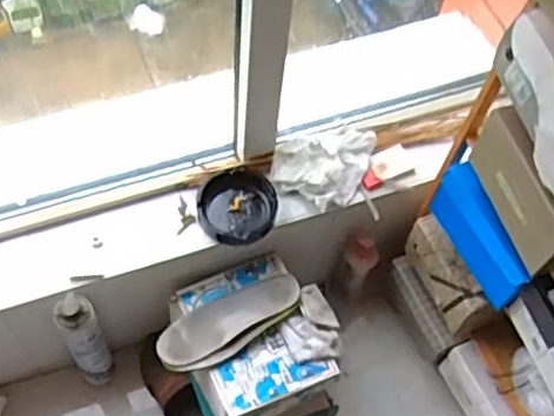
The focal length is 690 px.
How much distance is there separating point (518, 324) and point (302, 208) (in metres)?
0.40

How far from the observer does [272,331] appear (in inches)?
46.67

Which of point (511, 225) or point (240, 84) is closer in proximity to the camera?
point (511, 225)

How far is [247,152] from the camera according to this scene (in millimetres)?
1221

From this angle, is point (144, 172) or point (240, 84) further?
point (144, 172)

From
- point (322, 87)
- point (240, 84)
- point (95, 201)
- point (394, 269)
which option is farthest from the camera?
point (322, 87)

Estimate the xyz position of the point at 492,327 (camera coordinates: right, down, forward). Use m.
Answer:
(0.366, 0.204, 1.202)

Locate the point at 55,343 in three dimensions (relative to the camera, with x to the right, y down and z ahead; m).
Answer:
(-0.410, 0.251, 1.248)

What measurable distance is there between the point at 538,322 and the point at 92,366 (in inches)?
29.53

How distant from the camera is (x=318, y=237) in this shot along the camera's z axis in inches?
49.82

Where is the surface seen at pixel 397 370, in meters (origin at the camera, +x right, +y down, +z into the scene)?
(0.249, 0.338, 1.441)

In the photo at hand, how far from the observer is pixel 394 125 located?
1324 mm

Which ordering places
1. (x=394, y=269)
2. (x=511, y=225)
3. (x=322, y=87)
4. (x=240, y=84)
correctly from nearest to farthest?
(x=511, y=225)
(x=240, y=84)
(x=394, y=269)
(x=322, y=87)

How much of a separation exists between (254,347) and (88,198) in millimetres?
391

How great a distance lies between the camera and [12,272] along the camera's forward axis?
1123 mm

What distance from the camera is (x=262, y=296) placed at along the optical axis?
47.77 inches

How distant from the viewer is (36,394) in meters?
1.31

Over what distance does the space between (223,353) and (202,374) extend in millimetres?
75

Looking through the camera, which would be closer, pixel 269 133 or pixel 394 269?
pixel 269 133

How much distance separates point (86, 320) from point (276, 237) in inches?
14.18

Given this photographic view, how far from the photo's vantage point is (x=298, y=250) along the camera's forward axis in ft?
4.14

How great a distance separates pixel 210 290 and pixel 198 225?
0.12 metres

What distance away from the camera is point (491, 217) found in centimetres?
103.5
